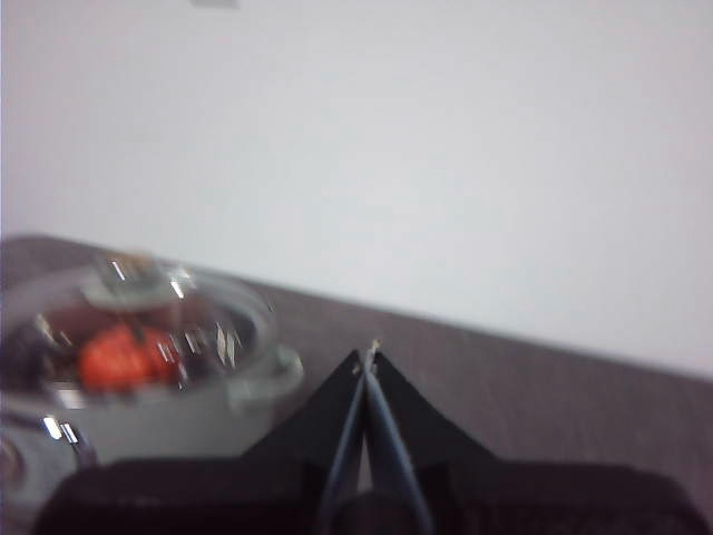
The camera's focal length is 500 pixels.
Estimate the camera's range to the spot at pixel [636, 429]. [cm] 60.0 cm
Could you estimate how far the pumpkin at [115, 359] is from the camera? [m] 0.443 m
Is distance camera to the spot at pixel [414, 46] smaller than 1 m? yes
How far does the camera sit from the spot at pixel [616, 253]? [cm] 72.5 cm
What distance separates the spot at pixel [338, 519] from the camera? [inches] 3.6 in
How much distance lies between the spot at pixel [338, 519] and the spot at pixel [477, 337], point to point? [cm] 72.7 cm
